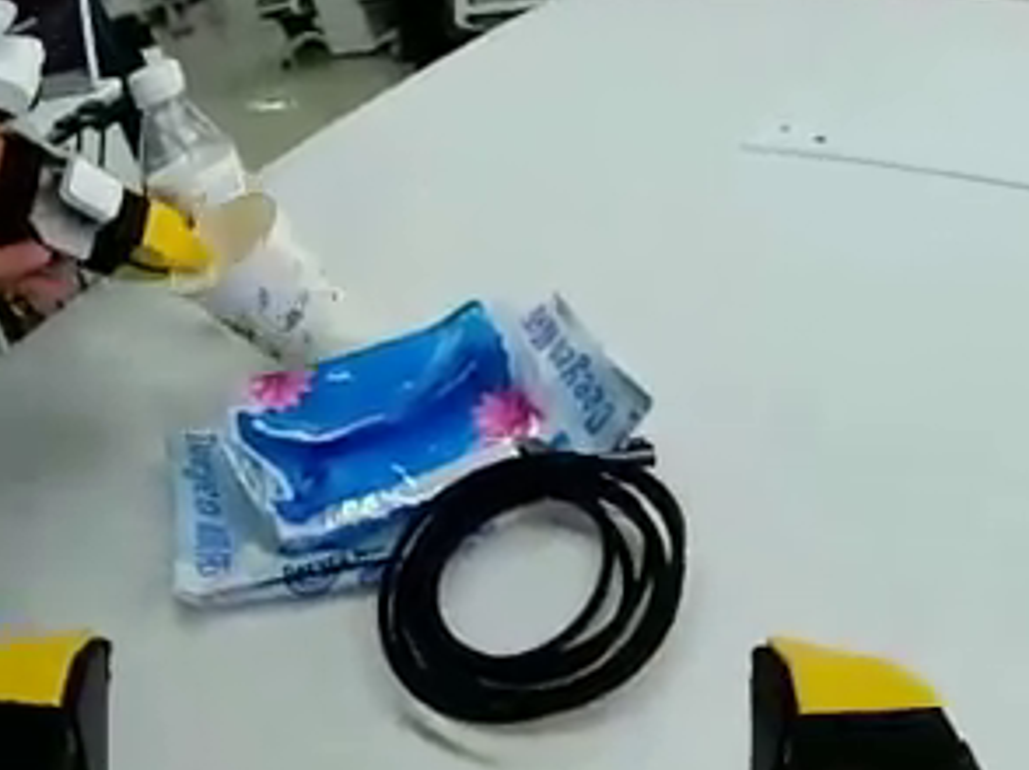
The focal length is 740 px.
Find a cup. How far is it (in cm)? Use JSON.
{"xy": [271, 292], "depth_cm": 38.2}
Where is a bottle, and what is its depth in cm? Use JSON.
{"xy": [190, 162], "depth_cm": 41.2}
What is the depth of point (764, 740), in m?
0.083
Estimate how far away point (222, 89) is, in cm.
427.9
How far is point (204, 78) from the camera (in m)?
4.454
